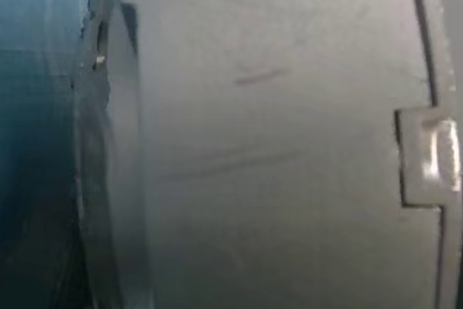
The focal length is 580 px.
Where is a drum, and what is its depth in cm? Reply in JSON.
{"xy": [272, 136], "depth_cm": 5.7}
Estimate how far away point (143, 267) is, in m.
0.065
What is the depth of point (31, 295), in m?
0.068
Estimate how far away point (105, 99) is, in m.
0.065
